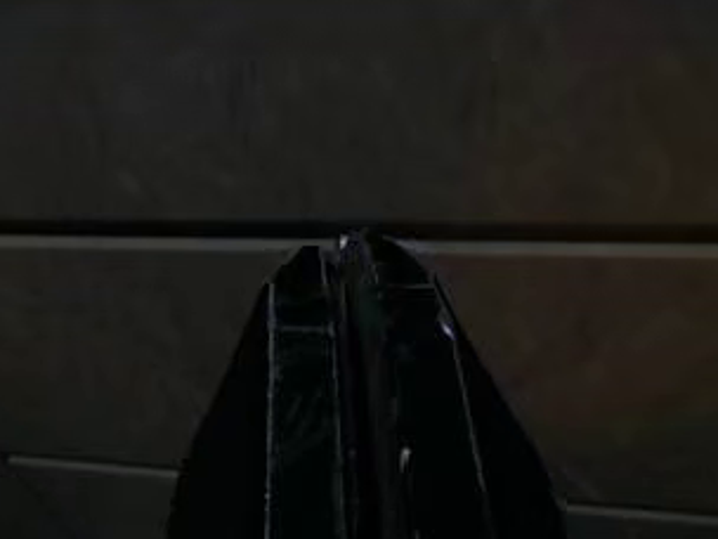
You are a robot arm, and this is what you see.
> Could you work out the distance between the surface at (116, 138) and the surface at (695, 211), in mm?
221
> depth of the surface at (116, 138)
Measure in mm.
369
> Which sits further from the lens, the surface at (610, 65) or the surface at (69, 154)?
surface at (69, 154)
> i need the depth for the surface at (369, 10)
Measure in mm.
302
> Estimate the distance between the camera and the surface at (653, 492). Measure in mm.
554
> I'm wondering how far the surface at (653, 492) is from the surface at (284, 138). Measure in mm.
322
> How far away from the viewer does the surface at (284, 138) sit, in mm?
357
